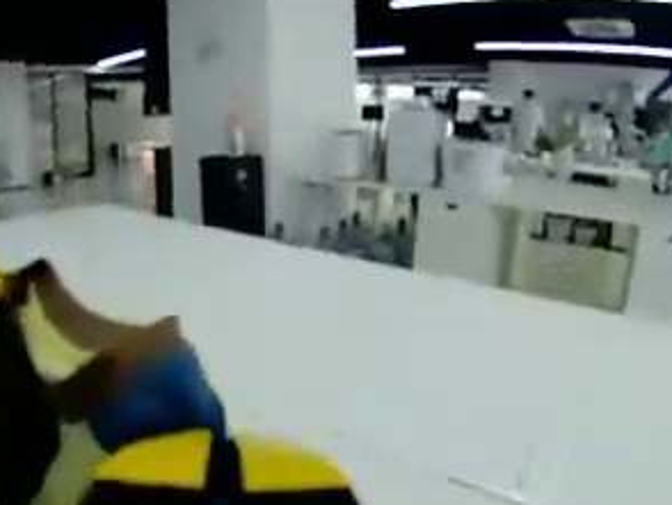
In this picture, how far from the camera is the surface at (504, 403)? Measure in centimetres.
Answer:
60.2 cm
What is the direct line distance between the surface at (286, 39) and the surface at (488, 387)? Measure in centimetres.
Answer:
268.3 cm
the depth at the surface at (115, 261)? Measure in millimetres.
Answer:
1115 mm
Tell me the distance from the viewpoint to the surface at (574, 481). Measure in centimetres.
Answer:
44.3 cm
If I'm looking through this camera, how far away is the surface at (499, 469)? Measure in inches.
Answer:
18.7 in
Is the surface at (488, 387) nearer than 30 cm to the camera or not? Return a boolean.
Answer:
False
